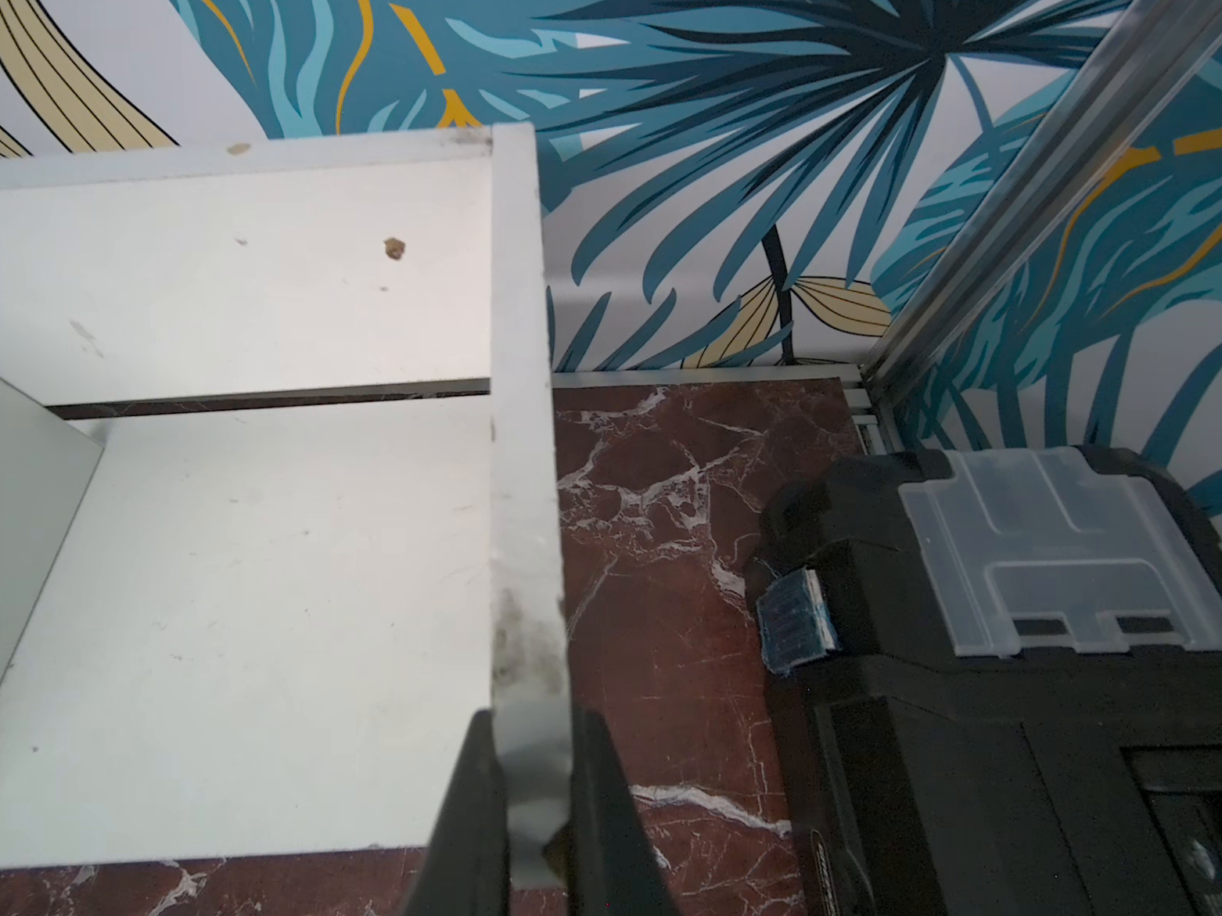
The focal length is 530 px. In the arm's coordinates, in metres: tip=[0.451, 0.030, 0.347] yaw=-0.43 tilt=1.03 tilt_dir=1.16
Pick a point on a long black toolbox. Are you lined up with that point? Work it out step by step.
Long black toolbox: at (1023, 707)
Going straight down, the gripper lands at: (546, 741)
Error right in the picture: about 0.203 m
Error up in the picture: about 0.026 m
Picture right, in the arm's axes = (cos(yaw), sin(yaw)) = (cos(-0.43), sin(-0.43)) = (0.909, -0.417)
Picture up, in the arm's axes = (-sin(yaw), cos(yaw)) = (0.417, 0.909)
Move = error right * picture right + error up * picture up = 0.203 * (0.909, -0.417) + 0.026 * (0.417, 0.909) = (0.195, -0.061) m
Goal = tip + move = (0.451, 0.030) + (0.195, -0.061) = (0.646, -0.031) m
Distance to move = sqrt(0.195^2 + (-0.061)^2) = 0.204 m
Lined up (within 0.02 m)? 0.204 >= 0.02, so no
